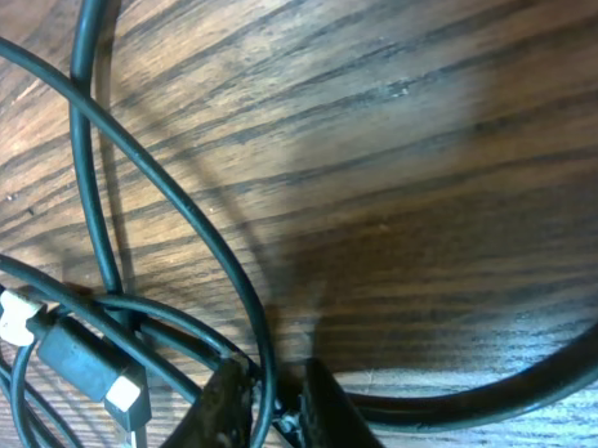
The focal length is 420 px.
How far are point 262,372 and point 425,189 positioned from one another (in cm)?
5.6

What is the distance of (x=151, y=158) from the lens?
0.082 meters

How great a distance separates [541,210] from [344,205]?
3.2 cm

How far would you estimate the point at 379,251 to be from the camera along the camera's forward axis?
8.0 centimetres

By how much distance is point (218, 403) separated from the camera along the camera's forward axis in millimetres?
70

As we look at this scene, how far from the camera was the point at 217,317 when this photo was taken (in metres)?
0.104

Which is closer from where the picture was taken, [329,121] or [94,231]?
[329,121]

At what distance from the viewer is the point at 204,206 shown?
90 mm

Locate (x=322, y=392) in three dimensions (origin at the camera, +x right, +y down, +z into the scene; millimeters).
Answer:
(4, 30, 75)

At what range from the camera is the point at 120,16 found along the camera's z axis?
3.07 inches

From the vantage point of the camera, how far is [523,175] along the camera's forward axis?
0.215ft

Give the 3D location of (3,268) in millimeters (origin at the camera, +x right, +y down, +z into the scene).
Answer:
(-76, 11, 104)

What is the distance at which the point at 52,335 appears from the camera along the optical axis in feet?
0.332

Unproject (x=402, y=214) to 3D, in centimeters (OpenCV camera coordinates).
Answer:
(1.8, -0.2, 7.5)

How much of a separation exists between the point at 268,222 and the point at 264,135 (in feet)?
0.059

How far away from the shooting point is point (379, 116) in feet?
0.227

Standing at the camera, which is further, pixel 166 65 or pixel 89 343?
pixel 89 343

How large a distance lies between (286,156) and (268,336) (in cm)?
4.1

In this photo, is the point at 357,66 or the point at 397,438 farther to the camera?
the point at 397,438

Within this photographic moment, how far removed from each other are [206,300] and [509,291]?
0.067 metres
